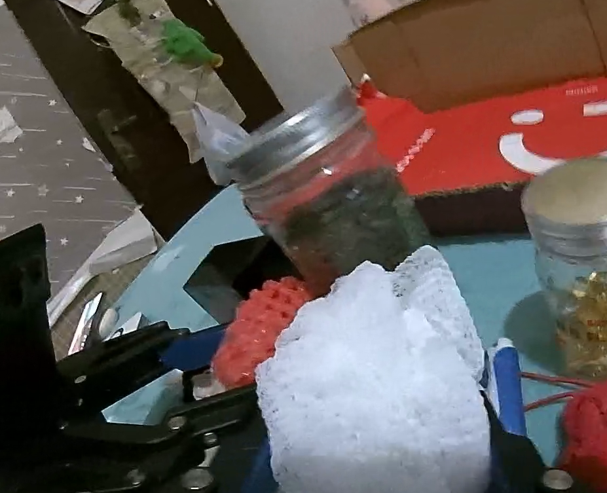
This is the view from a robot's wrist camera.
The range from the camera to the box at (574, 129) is 10.2 inches.
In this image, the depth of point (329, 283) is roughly 6.2 inches.
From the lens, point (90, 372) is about 7.0 inches away.
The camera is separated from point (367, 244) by 5.8 inches.
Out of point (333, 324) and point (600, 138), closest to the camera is point (333, 324).
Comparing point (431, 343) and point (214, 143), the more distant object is point (214, 143).
